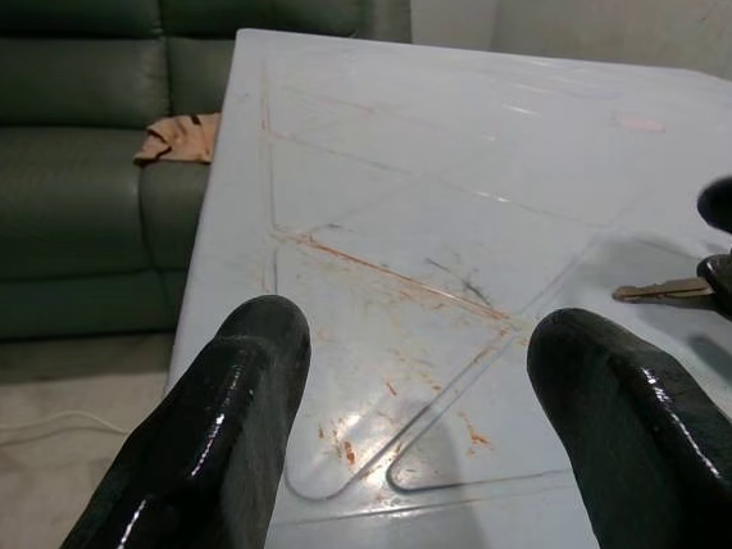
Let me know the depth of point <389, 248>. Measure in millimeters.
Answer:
258 millimeters
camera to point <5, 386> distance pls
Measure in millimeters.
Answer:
1022 millimeters
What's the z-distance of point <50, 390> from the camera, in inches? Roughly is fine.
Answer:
40 inches
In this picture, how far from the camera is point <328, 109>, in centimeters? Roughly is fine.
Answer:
45 centimeters
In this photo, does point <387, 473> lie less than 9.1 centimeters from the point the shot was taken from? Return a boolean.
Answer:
False
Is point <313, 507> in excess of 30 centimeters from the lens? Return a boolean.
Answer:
False
